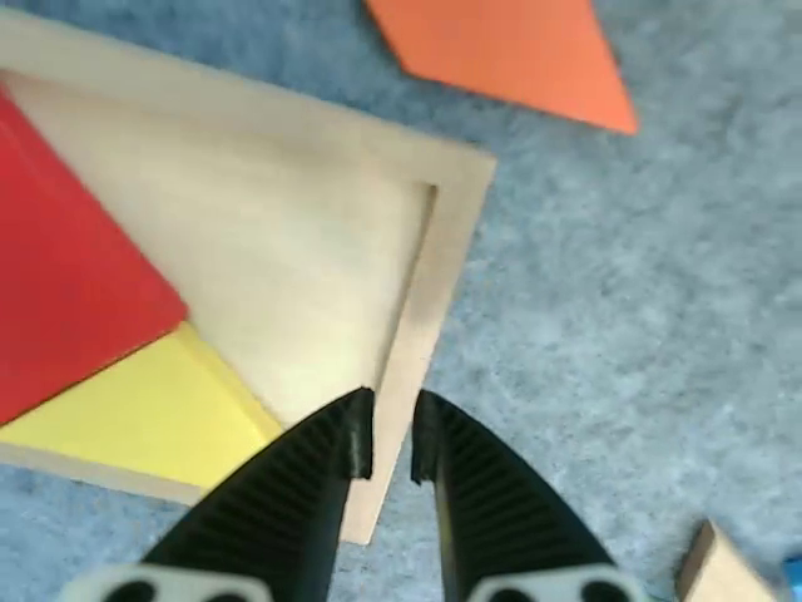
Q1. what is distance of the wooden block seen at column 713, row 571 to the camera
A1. 171 mm

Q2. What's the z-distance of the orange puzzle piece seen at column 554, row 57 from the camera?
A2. 109 mm

